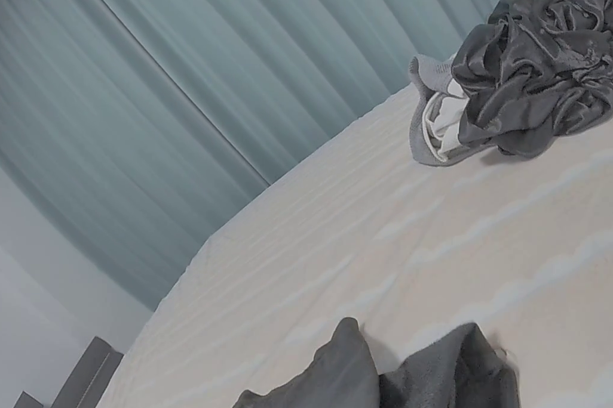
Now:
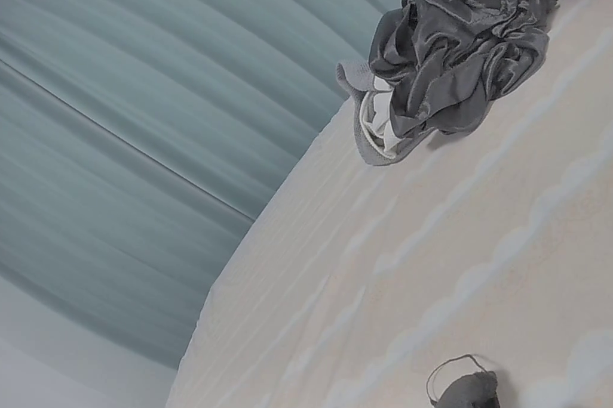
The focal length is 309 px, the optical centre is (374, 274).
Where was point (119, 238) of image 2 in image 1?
[132, 165]
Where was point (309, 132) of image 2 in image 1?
[347, 114]
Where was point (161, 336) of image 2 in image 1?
[146, 273]
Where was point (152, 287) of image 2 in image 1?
[150, 222]
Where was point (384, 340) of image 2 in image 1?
[409, 327]
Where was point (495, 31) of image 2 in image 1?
[575, 74]
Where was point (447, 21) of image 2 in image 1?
[534, 51]
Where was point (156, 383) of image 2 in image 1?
[128, 318]
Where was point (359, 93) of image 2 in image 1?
[427, 91]
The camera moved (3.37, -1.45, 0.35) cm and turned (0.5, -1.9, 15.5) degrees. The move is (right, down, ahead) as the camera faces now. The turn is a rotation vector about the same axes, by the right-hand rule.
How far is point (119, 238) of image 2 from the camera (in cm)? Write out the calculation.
Same point in image 1: (132, 165)
Lens distortion: too large to triangulate
Depth ≈ 152.1 cm
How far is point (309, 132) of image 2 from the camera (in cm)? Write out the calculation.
Same point in image 1: (347, 114)
Lens distortion: too large to triangulate
Depth ≈ 139.2 cm
